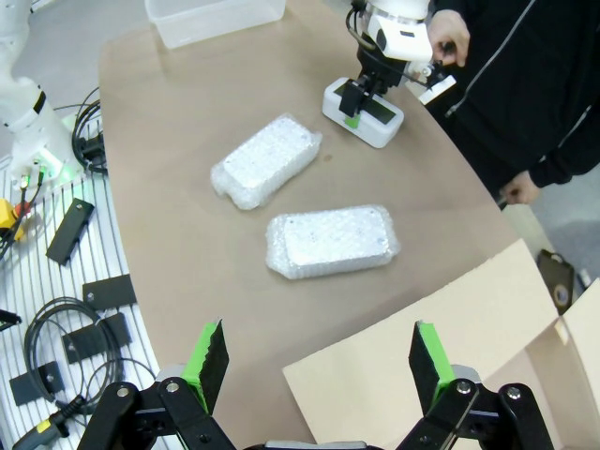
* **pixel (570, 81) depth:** 40.9 cm
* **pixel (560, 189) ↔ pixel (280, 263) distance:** 208.5 cm
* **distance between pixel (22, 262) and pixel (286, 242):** 64.9 cm
